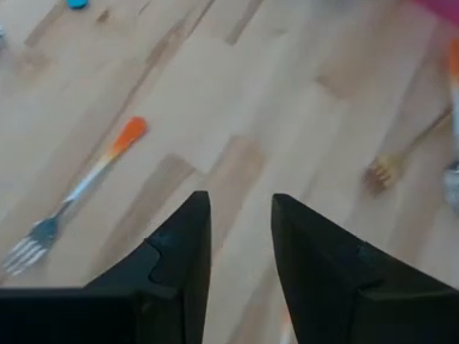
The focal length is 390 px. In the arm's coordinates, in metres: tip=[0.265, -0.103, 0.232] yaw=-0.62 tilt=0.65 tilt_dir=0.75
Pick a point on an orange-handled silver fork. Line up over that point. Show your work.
Orange-handled silver fork: pixel (88, 179)
Going straight down, the gripper lands at: (179, 239)
Gap right in the picture ≈ -0.081 m
Gap up in the picture ≈ 0.053 m
Picture right, in the arm's axes = (cos(yaw), sin(yaw)) = (cos(-0.62), sin(-0.62)) = (0.814, -0.581)
Picture up, in the arm's axes = (-sin(yaw), cos(yaw)) = (0.581, 0.814)
Move = gap right × picture right + gap up × picture up = -0.081 × (0.814, -0.581) + 0.053 × (0.581, 0.814) = (-0.035, 0.090) m
Target = tip + move = (0.265, -0.103) + (-0.035, 0.090) = (0.230, -0.013) m
Distance to move = √((-0.035)² + 0.090²) = 0.097 m
Already lined up (within 0.02 m)? 0.097 ≥ 0.02, so no
